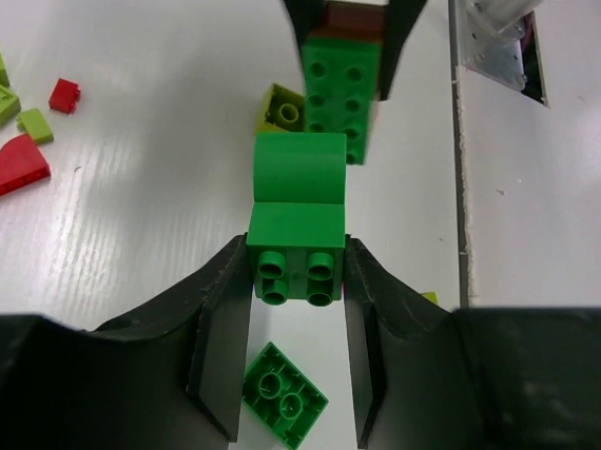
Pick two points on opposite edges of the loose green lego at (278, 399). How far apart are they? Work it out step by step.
Real span ~ 3.1 cm
Opposite edges: (259, 418), (304, 374)
Apparent span = sqrt((304 - 259)**2 + (418 - 374)**2) = 63 px
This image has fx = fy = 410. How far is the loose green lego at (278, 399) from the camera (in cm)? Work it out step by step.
Depth = focal length * real span / apparent span = 410 * 3.1 / 63 = 20.2 cm
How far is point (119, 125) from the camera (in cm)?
23.6
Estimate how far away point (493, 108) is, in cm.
39.9
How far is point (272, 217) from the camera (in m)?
0.14
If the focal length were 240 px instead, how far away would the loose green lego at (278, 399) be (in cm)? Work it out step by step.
Depth = focal length * real span / apparent span = 240 * 3.1 / 63 = 11.8 cm
